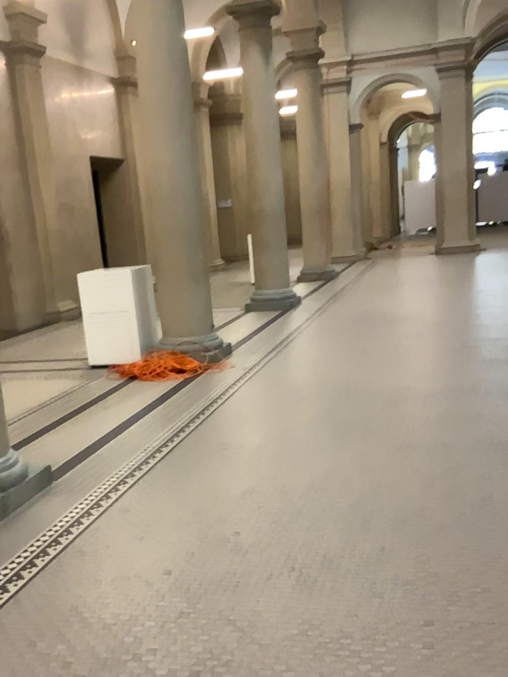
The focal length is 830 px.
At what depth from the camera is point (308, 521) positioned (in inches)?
154

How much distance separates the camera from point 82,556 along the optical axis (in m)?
3.71

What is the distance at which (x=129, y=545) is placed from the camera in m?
3.80

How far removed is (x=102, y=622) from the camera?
3.07 m

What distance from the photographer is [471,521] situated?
378 cm

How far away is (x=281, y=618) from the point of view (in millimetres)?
3017

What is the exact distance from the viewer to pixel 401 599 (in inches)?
122

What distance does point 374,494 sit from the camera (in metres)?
4.20
